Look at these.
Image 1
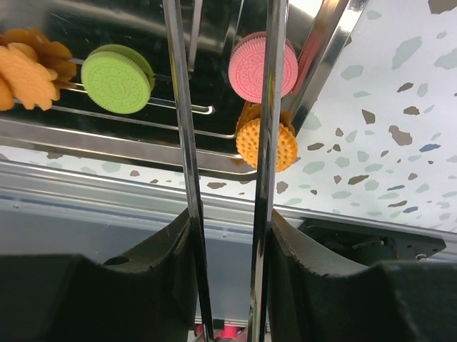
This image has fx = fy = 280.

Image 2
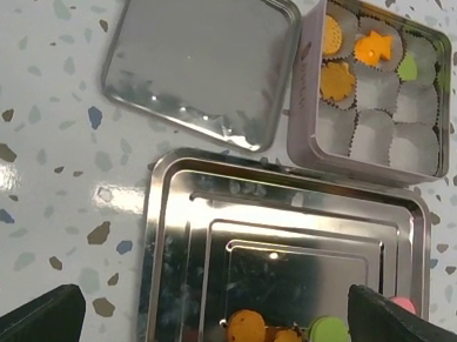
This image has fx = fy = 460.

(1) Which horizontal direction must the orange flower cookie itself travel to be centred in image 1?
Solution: right
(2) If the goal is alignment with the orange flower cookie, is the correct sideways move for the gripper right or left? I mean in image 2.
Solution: right
